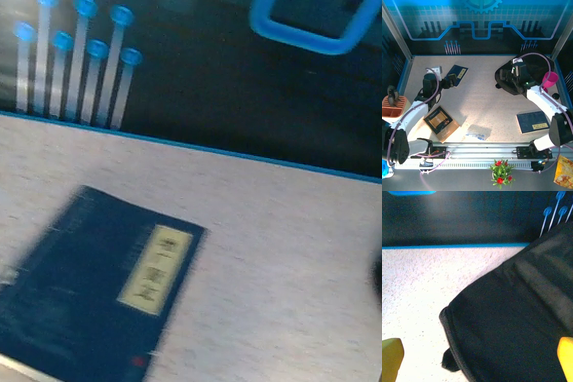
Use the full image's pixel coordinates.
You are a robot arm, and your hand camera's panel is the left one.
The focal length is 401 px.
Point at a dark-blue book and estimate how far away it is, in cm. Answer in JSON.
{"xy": [91, 296], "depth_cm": 31.6}
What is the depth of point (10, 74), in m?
0.430
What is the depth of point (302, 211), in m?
0.490
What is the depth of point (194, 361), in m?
0.321
